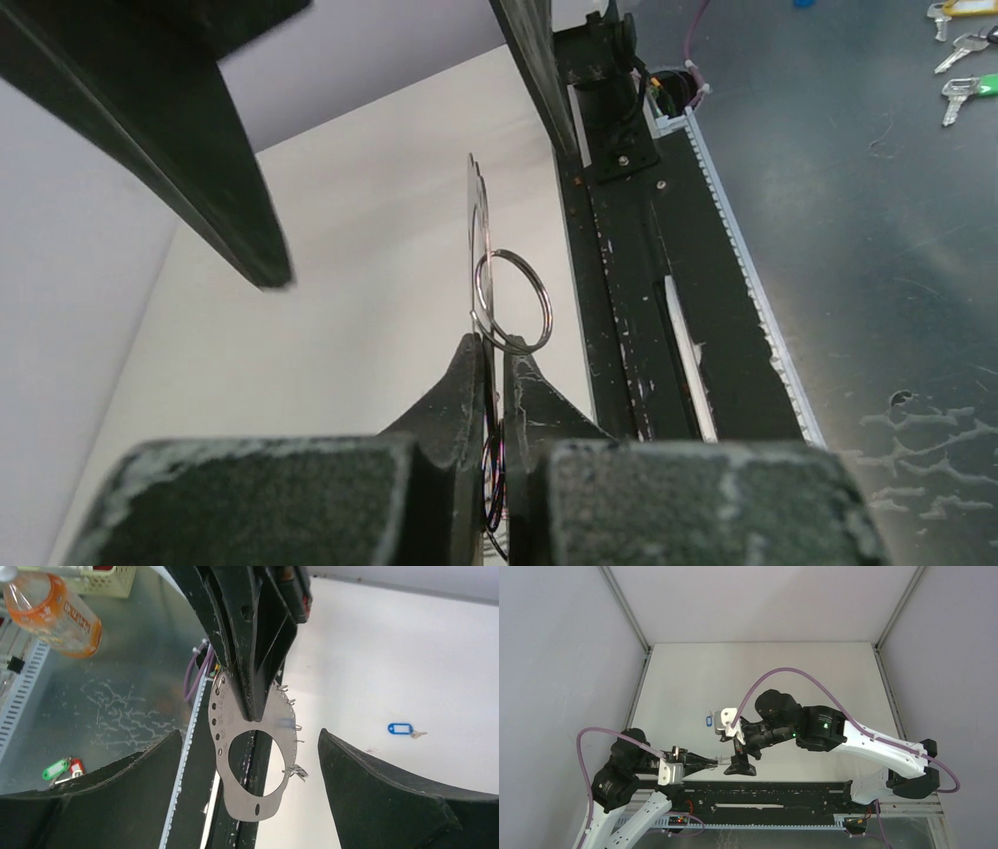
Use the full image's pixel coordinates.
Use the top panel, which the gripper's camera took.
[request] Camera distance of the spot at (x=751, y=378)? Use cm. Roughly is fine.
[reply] 40 cm
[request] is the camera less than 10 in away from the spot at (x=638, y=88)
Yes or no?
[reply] no
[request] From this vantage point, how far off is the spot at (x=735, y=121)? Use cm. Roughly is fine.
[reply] 53 cm
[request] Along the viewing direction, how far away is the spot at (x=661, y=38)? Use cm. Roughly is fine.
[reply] 63 cm
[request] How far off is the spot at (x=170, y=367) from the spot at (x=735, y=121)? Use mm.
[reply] 797 mm
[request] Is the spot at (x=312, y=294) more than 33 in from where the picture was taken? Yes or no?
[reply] no
